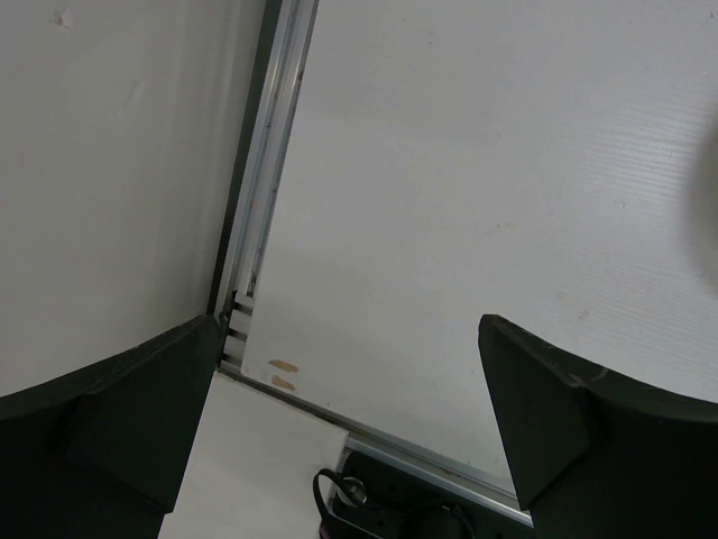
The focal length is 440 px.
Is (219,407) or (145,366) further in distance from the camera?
(219,407)

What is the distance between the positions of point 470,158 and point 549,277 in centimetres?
11.4

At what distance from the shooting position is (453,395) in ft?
1.262

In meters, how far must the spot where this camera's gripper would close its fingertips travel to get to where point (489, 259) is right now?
0.241

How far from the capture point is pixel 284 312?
1.390ft

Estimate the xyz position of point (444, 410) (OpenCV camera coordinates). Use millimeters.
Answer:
(73, 119, 389)

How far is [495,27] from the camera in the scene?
13.26 inches

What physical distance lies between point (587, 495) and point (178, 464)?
101mm

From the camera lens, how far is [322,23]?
37.6 centimetres

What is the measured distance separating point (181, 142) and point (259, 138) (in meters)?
0.082

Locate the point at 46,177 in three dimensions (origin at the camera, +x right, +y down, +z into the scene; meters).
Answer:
(-0.204, -0.063, 0.281)

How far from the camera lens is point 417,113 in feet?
1.190

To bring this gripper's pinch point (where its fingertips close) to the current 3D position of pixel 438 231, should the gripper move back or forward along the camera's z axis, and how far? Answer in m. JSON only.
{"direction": "forward", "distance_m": 0.221}

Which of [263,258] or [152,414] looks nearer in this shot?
[152,414]

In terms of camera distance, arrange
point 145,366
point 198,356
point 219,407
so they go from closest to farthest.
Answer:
point 145,366 → point 198,356 → point 219,407

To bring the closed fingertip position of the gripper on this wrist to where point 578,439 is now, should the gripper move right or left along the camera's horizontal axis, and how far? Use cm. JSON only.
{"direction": "right", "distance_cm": 4.6}

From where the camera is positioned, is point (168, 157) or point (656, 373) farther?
point (168, 157)

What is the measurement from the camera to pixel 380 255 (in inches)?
15.27

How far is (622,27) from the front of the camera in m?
0.313

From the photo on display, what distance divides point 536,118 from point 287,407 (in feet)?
1.114

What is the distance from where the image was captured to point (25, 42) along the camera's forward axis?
246mm

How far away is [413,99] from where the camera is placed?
1.188 feet

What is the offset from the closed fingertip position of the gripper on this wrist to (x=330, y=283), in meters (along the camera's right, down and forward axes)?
(-0.023, -0.009, 0.256)

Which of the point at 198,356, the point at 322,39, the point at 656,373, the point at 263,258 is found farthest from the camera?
the point at 263,258

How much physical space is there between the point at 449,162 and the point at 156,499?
1.043 feet

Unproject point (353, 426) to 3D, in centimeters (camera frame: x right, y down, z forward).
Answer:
(-0.8, 14.3, 41.8)

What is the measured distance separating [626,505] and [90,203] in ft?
1.173
